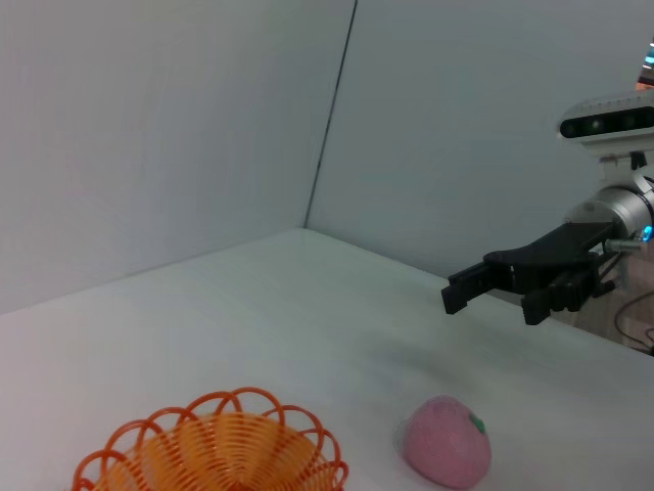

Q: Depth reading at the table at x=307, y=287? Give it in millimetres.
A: Approximately 734 millimeters.
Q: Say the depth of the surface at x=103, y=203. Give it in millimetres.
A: Approximately 575 millimeters.
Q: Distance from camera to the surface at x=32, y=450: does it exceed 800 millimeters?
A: No.
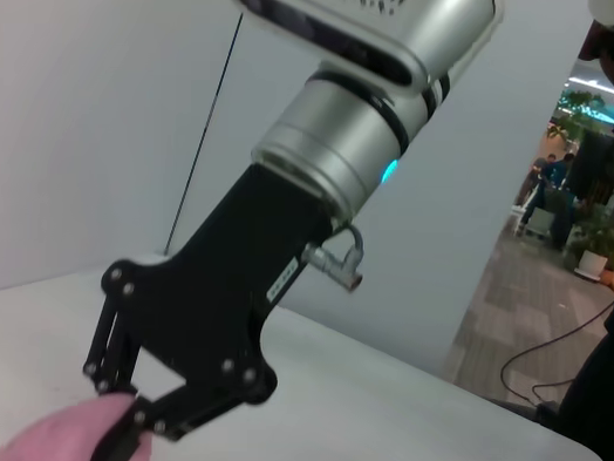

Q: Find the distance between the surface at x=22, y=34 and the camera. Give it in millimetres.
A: Approximately 546 millimeters.
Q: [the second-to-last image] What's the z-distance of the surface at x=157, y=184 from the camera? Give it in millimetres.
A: Approximately 634 millimeters.
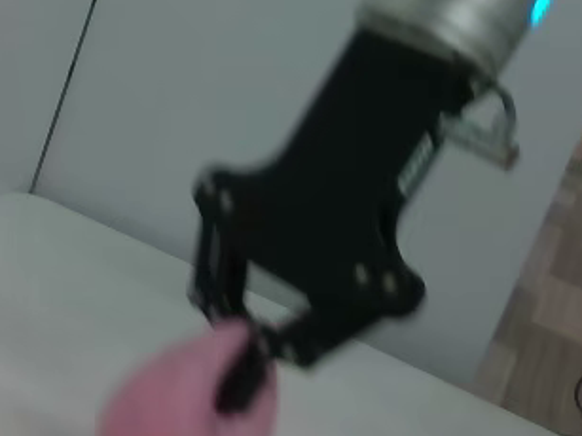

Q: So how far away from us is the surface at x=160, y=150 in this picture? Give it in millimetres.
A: Approximately 913 millimeters.
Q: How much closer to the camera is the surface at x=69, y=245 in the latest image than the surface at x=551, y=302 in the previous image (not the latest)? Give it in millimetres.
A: 3618 millimeters.
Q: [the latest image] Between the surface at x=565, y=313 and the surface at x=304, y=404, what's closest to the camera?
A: The surface at x=304, y=404.
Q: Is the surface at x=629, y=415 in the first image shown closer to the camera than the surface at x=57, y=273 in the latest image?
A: Yes.
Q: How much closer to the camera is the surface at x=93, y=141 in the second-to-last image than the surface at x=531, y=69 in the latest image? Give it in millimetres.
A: 157 millimeters.
